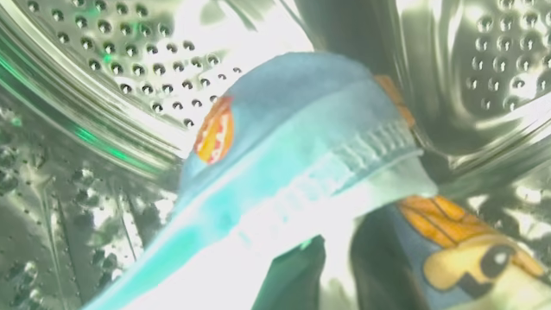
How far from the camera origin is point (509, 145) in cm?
27.2

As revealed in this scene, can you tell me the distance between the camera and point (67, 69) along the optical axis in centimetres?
32.0

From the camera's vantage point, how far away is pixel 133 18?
0.999 feet

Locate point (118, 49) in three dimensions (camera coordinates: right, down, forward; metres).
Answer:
(-0.110, -0.075, 0.317)

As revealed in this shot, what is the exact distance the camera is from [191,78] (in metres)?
0.32

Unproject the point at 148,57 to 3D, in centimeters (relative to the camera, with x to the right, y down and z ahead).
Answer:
(-9.0, -7.0, 32.0)

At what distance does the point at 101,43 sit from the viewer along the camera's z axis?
315mm

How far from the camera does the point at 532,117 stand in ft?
0.85

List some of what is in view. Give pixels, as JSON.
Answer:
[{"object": "blue printed garment", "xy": [300, 135]}]

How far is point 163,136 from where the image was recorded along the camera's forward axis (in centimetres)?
34.4

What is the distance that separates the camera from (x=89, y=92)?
1.075ft
